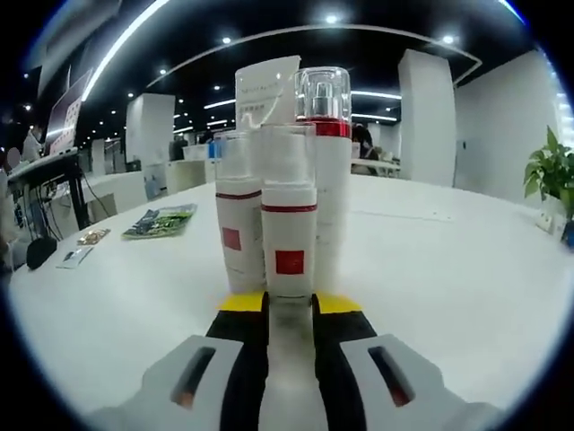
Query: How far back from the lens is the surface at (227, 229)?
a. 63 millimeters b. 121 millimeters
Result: b
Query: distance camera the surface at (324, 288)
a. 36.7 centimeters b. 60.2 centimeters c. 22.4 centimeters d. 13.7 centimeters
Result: d
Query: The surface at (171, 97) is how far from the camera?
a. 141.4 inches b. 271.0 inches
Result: a
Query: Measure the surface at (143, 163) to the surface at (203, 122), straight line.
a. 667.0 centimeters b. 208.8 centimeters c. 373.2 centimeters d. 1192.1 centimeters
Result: b
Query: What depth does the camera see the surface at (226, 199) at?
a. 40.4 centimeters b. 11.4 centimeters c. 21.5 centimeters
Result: b
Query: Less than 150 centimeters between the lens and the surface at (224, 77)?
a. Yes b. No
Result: b
